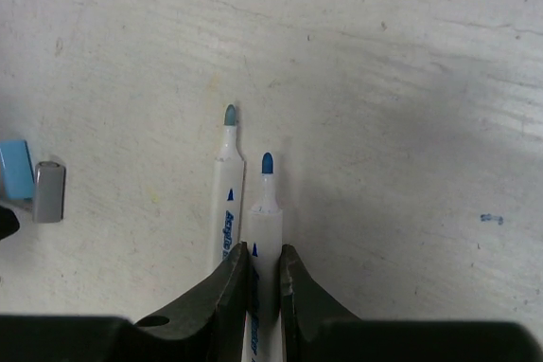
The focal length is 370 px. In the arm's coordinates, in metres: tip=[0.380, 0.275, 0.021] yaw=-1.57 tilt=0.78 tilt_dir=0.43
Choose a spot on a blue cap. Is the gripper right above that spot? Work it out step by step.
Blue cap: pixel (17, 169)
Spot straight below the gripper: (269, 251)
Gap right in the image ≈ -0.137 m
Gap up in the image ≈ 0.029 m
Image right, in the arm's axes = (cos(yaw), sin(yaw)) = (cos(-1.57), sin(-1.57)) = (0.001, -1.000)
Image up, in the arm's axes = (-sin(yaw), cos(yaw)) = (1.000, 0.001)
Move = gap right · image right + gap up · image up = -0.137 · (0.001, -1.000) + 0.029 · (1.000, 0.001) = (0.029, 0.137) m
Goal = tip + move = (0.380, 0.275) + (0.029, 0.137) = (0.409, 0.412) m
Distance to move = √(0.029² + 0.137²) = 0.140 m
Lined up (within 0.02 m)? 0.140 ≥ 0.02, so no
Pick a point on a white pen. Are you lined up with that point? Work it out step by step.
White pen: pixel (229, 165)
Spot straight below the gripper: (269, 251)
Gap right in the image ≈ -0.013 m
Gap up in the image ≈ 0.035 m
Image right, in the arm's axes = (cos(yaw), sin(yaw)) = (cos(-1.57), sin(-1.57)) = (0.001, -1.000)
Image up, in the arm's axes = (-sin(yaw), cos(yaw)) = (1.000, 0.001)
Move = gap right · image right + gap up · image up = -0.013 · (0.001, -1.000) + 0.035 · (1.000, 0.001) = (0.035, 0.013) m
Goal = tip + move = (0.380, 0.275) + (0.035, 0.013) = (0.415, 0.288) m
Distance to move = √(0.035² + 0.013²) = 0.037 m
Lined up (within 0.02 m)? 0.037 ≥ 0.02, so no
